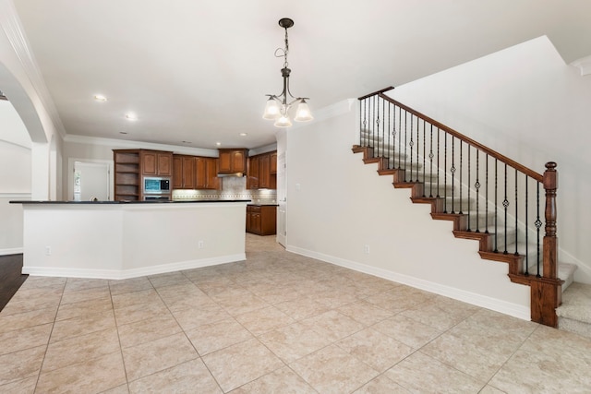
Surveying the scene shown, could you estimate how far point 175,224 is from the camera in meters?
4.11

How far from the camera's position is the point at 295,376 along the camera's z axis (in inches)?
69.4

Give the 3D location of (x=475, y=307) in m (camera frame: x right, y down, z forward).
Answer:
(1.83, 1.13, 2.83)

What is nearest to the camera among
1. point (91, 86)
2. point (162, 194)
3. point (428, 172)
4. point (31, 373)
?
point (31, 373)

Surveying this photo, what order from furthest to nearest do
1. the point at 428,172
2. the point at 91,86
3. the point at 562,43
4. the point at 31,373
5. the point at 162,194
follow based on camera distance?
the point at 162,194
the point at 428,172
the point at 91,86
the point at 562,43
the point at 31,373

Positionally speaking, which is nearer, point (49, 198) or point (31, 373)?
point (31, 373)

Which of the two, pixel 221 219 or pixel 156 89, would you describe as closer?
pixel 156 89

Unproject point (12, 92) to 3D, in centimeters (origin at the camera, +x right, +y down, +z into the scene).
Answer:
(-314, -116, 308)

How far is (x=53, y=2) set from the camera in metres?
2.08

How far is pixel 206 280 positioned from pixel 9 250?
4.35 metres

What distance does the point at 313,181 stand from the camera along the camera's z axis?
496 centimetres

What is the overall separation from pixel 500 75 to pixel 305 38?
279 centimetres

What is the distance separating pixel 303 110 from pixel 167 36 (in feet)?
4.57

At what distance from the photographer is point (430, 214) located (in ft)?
10.8

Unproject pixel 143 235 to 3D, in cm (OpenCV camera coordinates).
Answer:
(-211, 54, 387)

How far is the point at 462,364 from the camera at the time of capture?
1.90m

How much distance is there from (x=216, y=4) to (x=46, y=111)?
12.9 ft

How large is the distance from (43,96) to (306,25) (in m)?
3.88

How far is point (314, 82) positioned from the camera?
356 centimetres

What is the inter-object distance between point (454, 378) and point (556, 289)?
145 centimetres

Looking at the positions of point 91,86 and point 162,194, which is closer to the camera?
point 91,86

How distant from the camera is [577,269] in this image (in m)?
3.05

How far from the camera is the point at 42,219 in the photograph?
12.3ft
